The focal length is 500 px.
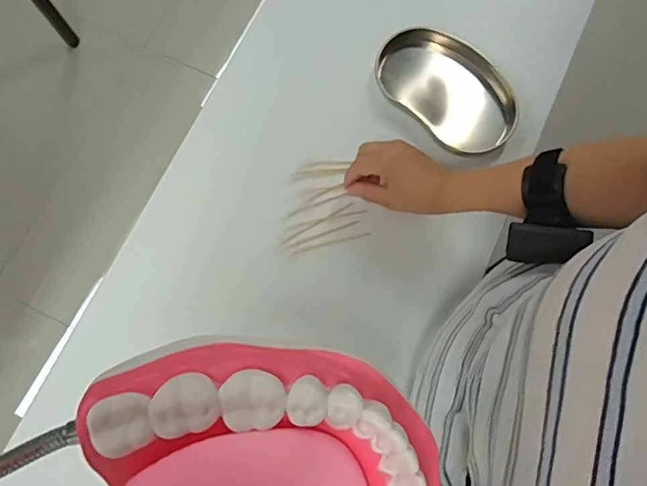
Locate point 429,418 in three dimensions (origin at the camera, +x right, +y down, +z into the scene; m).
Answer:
(0.092, 0.151, 0.432)

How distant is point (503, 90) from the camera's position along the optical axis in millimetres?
616

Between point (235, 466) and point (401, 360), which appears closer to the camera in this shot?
point (235, 466)

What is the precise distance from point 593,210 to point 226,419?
362mm

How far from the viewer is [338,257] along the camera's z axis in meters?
0.586

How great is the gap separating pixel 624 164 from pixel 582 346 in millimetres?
214

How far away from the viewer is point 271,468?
0.198m

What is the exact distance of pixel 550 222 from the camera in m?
0.447

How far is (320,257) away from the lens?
584 mm

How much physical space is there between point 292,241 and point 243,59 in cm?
24.5

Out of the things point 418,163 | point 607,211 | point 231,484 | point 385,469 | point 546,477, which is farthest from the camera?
point 418,163

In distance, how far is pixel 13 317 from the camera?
1.676m

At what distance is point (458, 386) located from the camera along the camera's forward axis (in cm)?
42.4

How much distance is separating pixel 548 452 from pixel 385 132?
45.7 cm

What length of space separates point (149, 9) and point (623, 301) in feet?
8.560

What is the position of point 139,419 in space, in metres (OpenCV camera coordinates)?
(-0.075, 0.072, 0.206)

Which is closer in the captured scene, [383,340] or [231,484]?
[231,484]

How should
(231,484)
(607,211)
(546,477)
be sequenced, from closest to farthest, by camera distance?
(231,484) → (546,477) → (607,211)

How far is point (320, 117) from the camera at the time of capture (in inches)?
25.41

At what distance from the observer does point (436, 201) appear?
524 millimetres

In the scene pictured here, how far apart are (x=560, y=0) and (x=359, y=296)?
49.5 centimetres

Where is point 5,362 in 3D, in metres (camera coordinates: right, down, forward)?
(-1.078, 0.403, 1.714)
